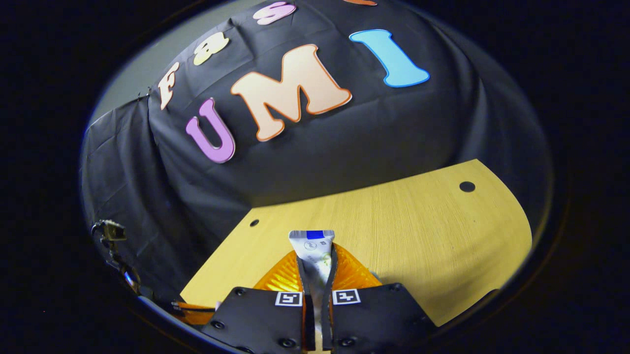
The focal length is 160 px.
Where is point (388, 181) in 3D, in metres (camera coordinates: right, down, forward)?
(0.270, 0.002, 0.545)

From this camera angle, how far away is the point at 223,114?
49.3 cm

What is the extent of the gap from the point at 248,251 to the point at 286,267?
0.47 meters

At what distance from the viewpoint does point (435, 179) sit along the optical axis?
0.41m

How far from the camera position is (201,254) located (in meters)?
0.71

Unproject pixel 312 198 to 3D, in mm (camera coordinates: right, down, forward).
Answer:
(-14, 82, 661)

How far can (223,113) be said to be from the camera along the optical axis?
0.49m

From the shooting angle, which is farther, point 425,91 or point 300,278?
point 425,91

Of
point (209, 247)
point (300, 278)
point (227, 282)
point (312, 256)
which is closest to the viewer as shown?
point (300, 278)

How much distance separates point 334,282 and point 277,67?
2.056 feet

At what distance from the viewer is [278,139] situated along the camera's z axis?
54.8 centimetres

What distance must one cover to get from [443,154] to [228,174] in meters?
0.90

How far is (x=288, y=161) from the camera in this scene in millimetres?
590

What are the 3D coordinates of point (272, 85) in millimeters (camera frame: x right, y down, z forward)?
(-147, -375, 434)

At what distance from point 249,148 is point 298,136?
207 mm

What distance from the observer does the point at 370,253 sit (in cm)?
30.1

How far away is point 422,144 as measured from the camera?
0.44m

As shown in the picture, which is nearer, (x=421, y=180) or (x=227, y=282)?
(x=227, y=282)

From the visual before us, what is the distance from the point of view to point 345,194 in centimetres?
58.7

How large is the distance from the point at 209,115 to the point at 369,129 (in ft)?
2.01

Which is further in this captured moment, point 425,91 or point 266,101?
point 266,101

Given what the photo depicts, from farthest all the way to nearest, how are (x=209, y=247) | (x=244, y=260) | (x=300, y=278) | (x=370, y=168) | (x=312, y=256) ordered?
(x=209, y=247)
(x=370, y=168)
(x=244, y=260)
(x=312, y=256)
(x=300, y=278)

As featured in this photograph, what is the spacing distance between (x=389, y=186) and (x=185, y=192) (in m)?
1.04
